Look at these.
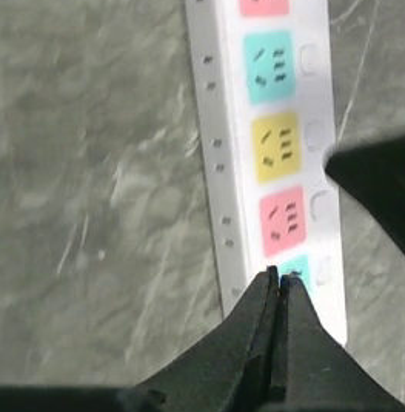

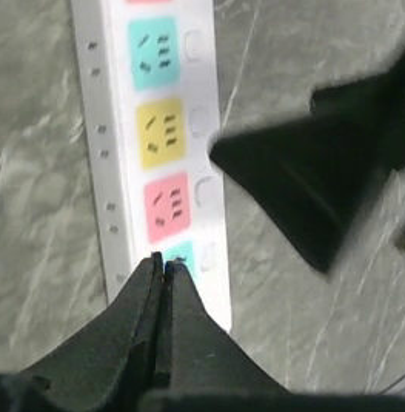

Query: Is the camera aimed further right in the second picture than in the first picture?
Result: Yes
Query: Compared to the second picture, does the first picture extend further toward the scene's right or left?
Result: Left
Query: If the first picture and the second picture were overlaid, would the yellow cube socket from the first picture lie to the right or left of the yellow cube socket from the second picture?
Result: Right
